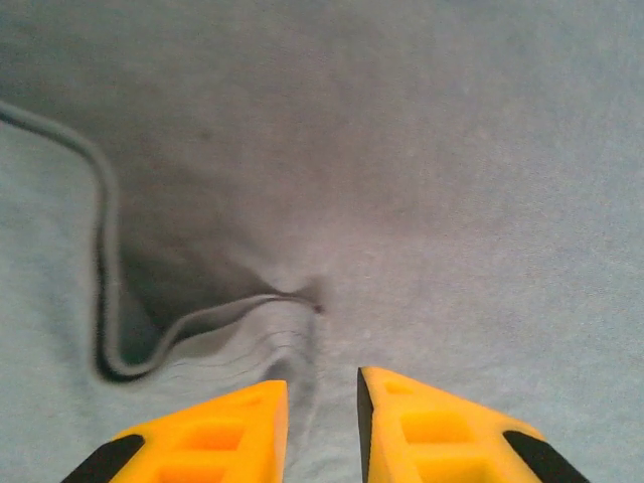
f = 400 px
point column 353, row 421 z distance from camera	15.0 centimetres
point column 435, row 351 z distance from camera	14.3 centimetres
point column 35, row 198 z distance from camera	11.1 centimetres
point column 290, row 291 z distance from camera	12.9 centimetres
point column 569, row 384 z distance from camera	15.5 centimetres
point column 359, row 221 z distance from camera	12.3 centimetres
